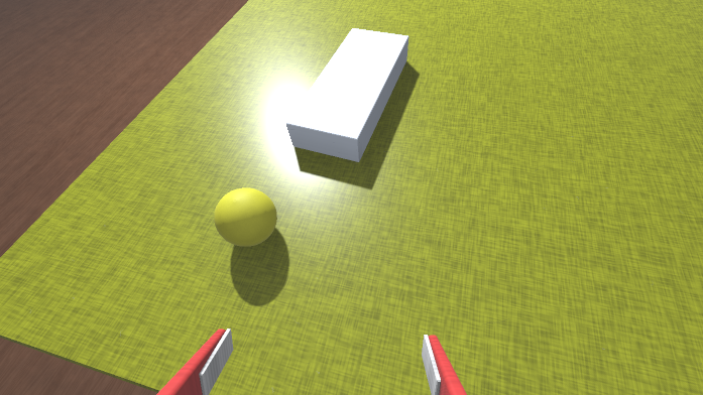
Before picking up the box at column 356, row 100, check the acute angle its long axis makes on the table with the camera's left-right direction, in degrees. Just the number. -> 69
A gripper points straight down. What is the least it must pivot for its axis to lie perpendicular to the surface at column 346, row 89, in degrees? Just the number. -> 0
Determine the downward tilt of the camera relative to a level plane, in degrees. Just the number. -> 55
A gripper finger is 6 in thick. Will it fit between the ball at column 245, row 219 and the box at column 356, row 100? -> Nope
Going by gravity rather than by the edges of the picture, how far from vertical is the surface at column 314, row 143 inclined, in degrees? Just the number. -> 0
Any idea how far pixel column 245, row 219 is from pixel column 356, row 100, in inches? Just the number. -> 8
